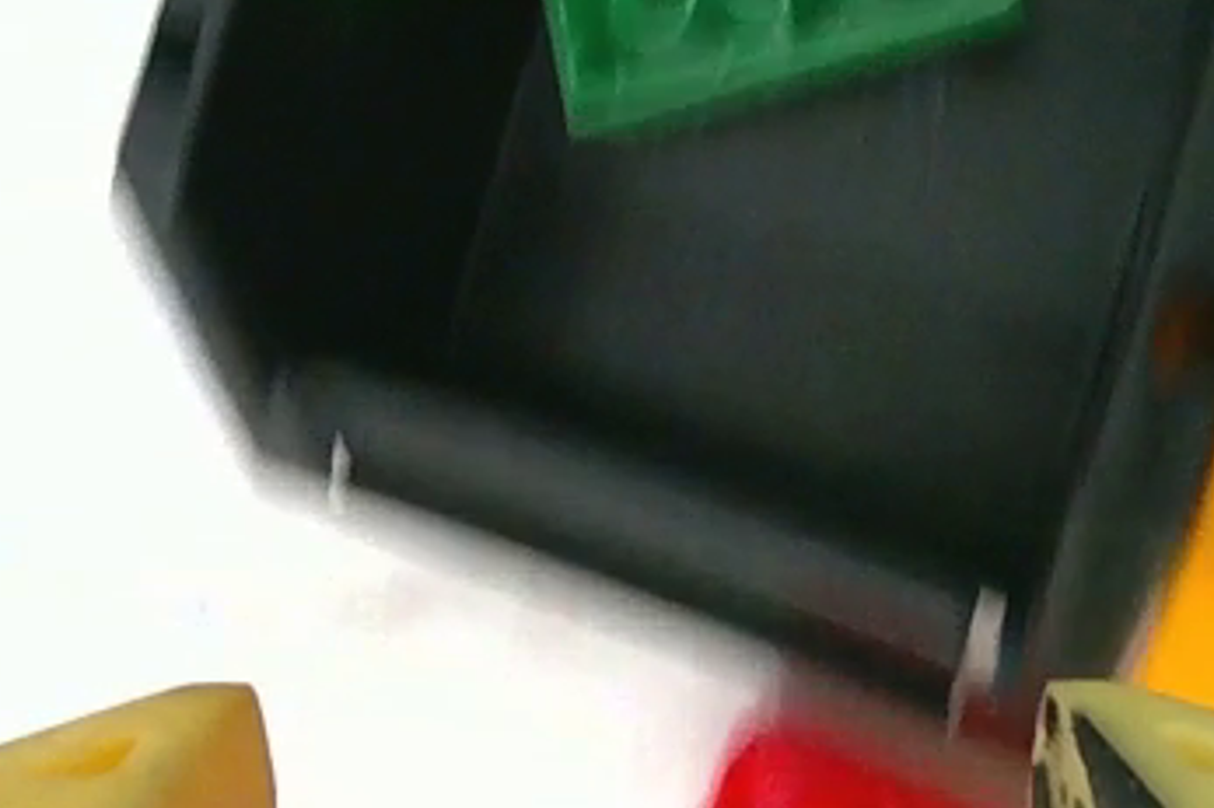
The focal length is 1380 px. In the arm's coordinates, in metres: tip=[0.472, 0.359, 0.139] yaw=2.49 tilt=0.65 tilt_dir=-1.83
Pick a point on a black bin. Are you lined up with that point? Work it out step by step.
Black bin: pixel (243, 92)
Where the gripper would land if lowered vertically: (822, 610)
Gap right in the image ≈ -0.063 m
Gap up in the image ≈ 0.063 m
Image right, in the arm's axes = (cos(yaw), sin(yaw)) = (cos(2.49), sin(2.49)) = (-0.795, 0.606)
Image up, in the arm's axes = (-sin(yaw), cos(yaw)) = (-0.606, -0.795)
Move = gap right * image right + gap up * image up = -0.063 * (-0.795, 0.606) + 0.063 * (-0.606, -0.795) = (0.012, -0.088) m
Goal = tip + move = (0.472, 0.359) + (0.012, -0.088) = (0.484, 0.271) m
Distance to move = sqrt(0.012^2 + (-0.088)^2) = 0.089 m
Lined up (within 0.02 m)? 0.089 >= 0.02, so no
